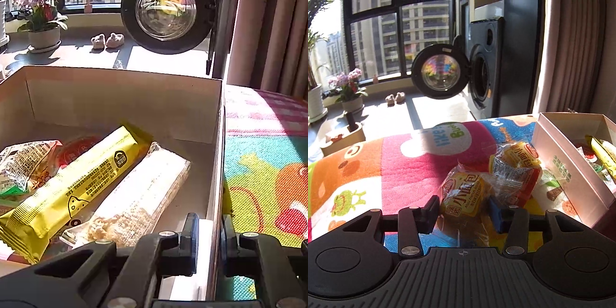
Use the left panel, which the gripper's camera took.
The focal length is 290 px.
between pixel (241, 1) and the green-edged snack packet located at (14, 170) which is further from camera
a: pixel (241, 1) b: the green-edged snack packet located at (14, 170)
a: pixel (241, 1)

How far is pixel (39, 248) from where the picture was taken?
a: 14.6 centimetres b: 9.6 centimetres
a: 14.6 centimetres

Please compute the straight-line distance between the green-edged snack packet located at (14, 170) and the yellow bar located at (76, 197).
a: 10.9 centimetres b: 5.9 centimetres
b: 5.9 centimetres

Now find how far pixel (81, 264) is from pixel (241, 1).
a: 78.7 centimetres b: 32.5 centimetres c: 50.6 centimetres d: 122.6 centimetres
c: 50.6 centimetres

Need depth of the yellow bar located at (76, 197) from the camera.
a: 17.4 centimetres b: 31.0 centimetres
a: 17.4 centimetres

Any idea how far pixel (287, 239) is from pixel (148, 5)?
a: 148.7 centimetres b: 43.6 centimetres c: 80.5 centimetres
a: 148.7 centimetres

dist pixel (39, 248) to pixel (245, 156)?
a: 18.4 centimetres b: 10.9 centimetres c: 31.1 centimetres
a: 18.4 centimetres

how far away is pixel (245, 156) from the camera in this shot
a: 12.1 centimetres b: 24.7 centimetres
b: 24.7 centimetres

